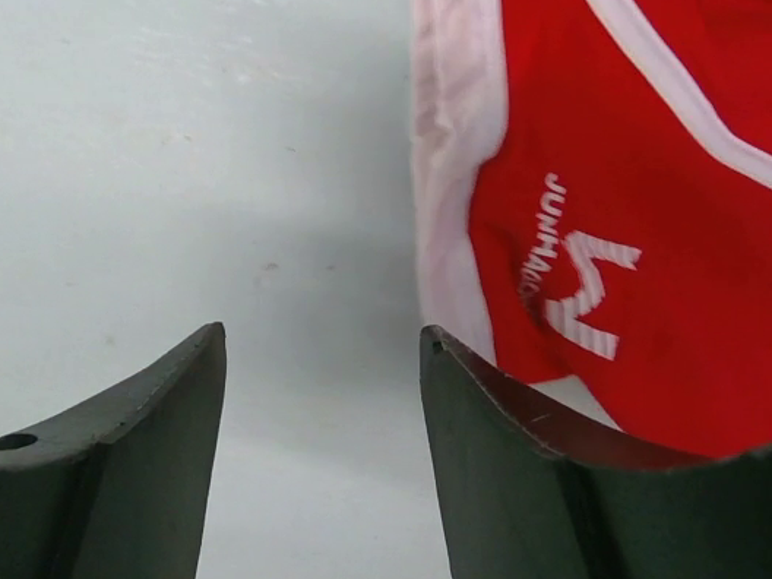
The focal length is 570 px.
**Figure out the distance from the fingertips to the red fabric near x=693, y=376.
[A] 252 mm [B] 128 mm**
[B]

